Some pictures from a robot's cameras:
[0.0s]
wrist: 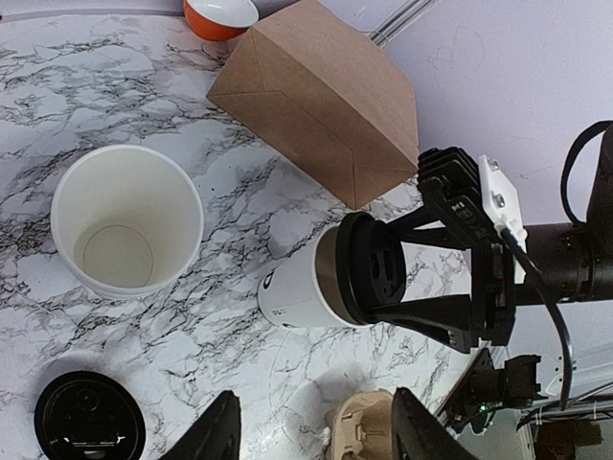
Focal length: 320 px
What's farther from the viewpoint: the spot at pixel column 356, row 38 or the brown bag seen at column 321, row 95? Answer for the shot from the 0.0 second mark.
The spot at pixel column 356, row 38
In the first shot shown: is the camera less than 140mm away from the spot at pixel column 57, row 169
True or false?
False
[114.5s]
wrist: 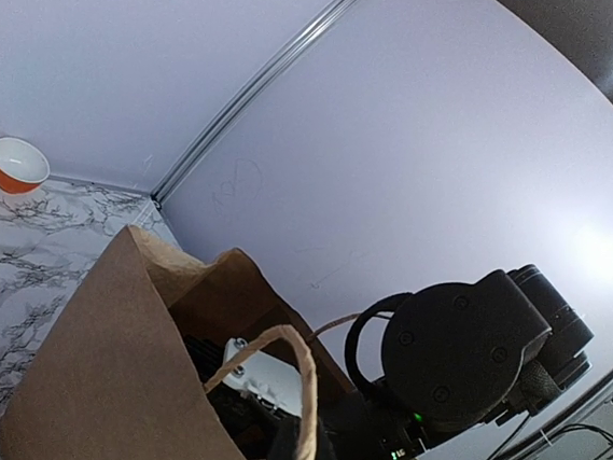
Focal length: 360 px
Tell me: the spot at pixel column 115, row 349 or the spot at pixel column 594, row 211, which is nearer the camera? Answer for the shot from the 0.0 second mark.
The spot at pixel column 594, row 211
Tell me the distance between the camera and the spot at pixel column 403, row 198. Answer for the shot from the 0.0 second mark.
553mm
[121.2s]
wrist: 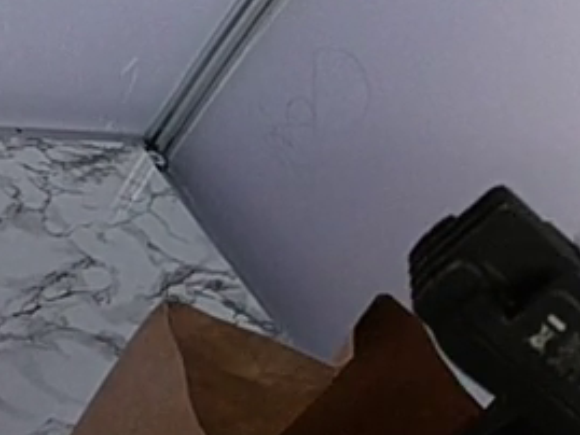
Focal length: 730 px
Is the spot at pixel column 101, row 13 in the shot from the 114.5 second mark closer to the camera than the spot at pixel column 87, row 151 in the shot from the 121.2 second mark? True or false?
True
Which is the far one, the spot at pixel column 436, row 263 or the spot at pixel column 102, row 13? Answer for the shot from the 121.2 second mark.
The spot at pixel column 102, row 13
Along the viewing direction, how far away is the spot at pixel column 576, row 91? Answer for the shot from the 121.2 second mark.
650mm
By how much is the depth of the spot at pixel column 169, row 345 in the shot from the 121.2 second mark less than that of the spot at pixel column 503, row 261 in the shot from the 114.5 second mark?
451mm
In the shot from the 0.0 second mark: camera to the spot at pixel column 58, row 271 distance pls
216mm
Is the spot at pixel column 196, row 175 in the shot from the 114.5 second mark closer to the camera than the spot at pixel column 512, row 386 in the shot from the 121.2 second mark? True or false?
False
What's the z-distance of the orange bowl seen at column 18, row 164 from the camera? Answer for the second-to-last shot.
495mm
